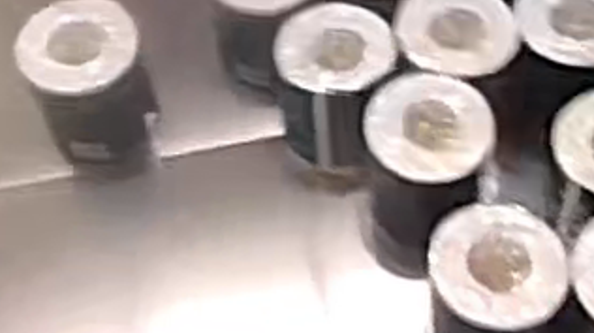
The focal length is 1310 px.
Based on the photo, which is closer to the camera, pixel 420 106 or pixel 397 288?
pixel 420 106

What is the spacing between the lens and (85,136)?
43.35 inches

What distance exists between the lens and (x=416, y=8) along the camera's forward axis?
1015mm

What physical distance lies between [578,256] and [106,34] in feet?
1.308

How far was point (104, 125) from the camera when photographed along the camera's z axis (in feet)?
3.543

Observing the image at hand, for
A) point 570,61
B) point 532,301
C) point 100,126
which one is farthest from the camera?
point 100,126

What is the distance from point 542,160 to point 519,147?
19 mm

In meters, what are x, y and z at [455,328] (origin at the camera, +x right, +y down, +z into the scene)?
(0.112, 0.114, 0.923)

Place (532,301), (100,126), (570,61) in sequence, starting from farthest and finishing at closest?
(100,126)
(570,61)
(532,301)

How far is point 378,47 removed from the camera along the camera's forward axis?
100.3cm

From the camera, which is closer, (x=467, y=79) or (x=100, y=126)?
(x=467, y=79)

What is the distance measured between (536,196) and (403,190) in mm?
121

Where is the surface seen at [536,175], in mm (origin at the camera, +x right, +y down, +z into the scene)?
(179, 7, 973)

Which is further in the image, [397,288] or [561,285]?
[397,288]

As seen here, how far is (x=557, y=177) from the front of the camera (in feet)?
3.174

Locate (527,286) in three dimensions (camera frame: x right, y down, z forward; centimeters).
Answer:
(15.6, 8.2, 88.9)

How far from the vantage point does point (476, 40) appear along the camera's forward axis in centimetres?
99.2

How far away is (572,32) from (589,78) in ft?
0.140

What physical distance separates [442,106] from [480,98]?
0.093 feet

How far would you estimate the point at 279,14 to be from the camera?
1.025 m

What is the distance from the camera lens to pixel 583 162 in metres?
0.938

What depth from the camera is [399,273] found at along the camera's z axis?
1.061 m

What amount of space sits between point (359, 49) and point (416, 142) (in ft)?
0.341
